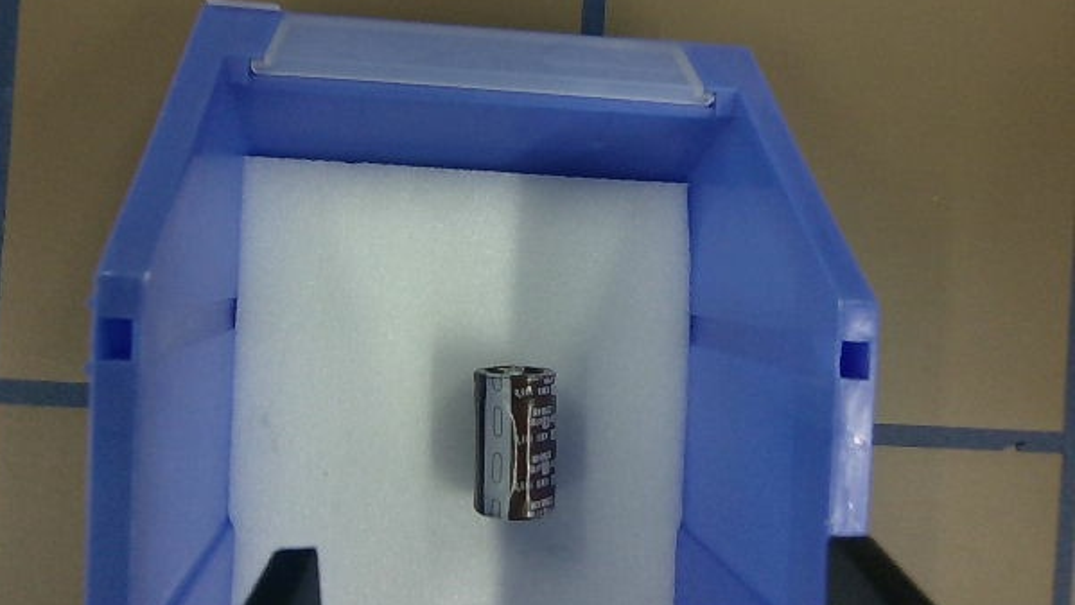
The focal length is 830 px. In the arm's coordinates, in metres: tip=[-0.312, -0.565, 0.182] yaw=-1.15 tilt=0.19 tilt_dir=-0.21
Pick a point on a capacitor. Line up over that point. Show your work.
Capacitor: at (514, 397)
Where the gripper would land: (495, 440)
Offset right in the image ≈ 0.007 m
Offset up in the image ≈ 0.016 m
Image right, in the arm's axes = (cos(yaw), sin(yaw)) = (cos(-1.15), sin(-1.15)) = (0.408, -0.913)
Image up, in the arm's axes = (-sin(yaw), cos(yaw)) = (0.913, 0.408)
Move = offset right · image right + offset up · image up = 0.007 · (0.408, -0.913) + 0.016 · (0.913, 0.408) = (0.017, 0.000) m
Target = tip + move = (-0.312, -0.565) + (0.017, 0.000) = (-0.295, -0.565) m
Length of the move = √(0.017² + 0.000²) = 0.017 m
Lined up before moving (within 0.02 m)? 0.017 < 0.02, so yes
